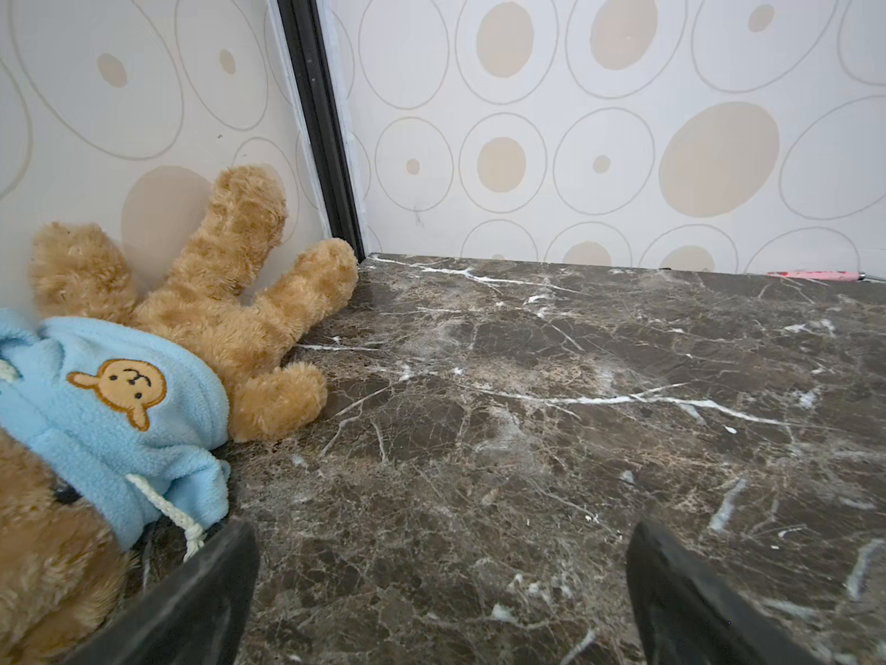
Q1. Distance the end effector must still advance to draw even with the brown teddy bear near x=87, y=403? Round it.
A1. 8 centimeters from the fingertips.

Q2. Should the end effector go left or right so it's aligned with the brown teddy bear near x=87, y=403?
A2. Left, no doubt.

